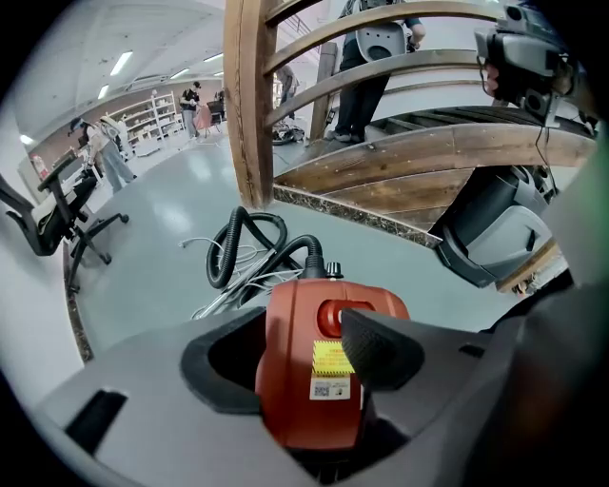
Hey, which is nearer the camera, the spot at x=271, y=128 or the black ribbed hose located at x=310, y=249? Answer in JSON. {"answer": "black ribbed hose located at x=310, y=249"}
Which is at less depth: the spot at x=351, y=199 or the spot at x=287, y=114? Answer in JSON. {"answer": "spot at x=287, y=114"}
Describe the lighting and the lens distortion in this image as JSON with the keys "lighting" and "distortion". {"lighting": "bright indoor light from ceiling lamps", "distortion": "strong fisheye curve with dark corners"}
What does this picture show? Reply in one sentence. A gripper is around a red device with a black ribbed hose on a grey floor, with wooden stairs, an office chair and several people in the room behind.
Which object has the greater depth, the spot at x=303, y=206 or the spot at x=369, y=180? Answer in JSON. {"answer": "spot at x=303, y=206"}
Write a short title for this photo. Gripper at a red device
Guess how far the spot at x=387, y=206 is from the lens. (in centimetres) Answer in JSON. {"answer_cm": 71.2}
